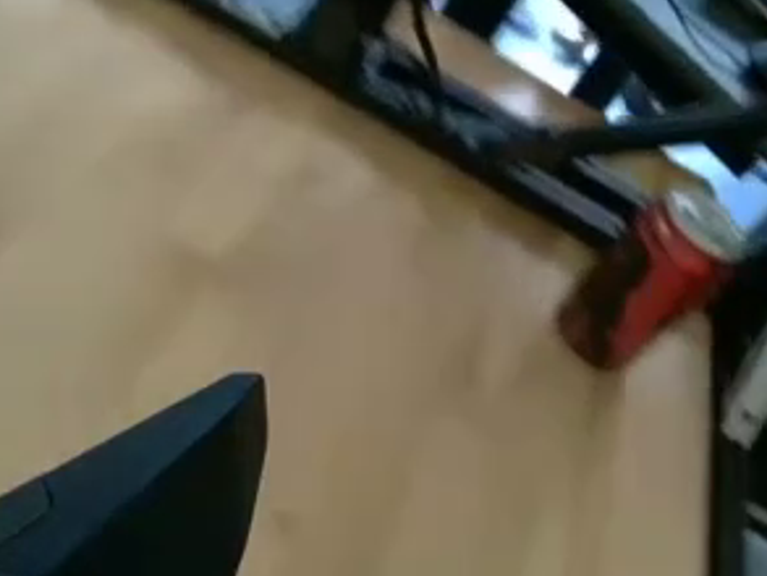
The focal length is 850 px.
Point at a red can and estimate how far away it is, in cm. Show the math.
Position in the image: (660, 273)
Edges: (577, 352), (722, 208)
Apparent span = sqrt((722 - 577)^2 + (352 - 208)^2) = 204 px
Actual span: about 13.0 cm
Distance from the camera = focal length * actual span / apparent span = 850 * 13.0 / 204 = 54.2 cm
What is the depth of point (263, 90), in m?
0.580
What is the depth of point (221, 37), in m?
0.594
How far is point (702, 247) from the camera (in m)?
0.485
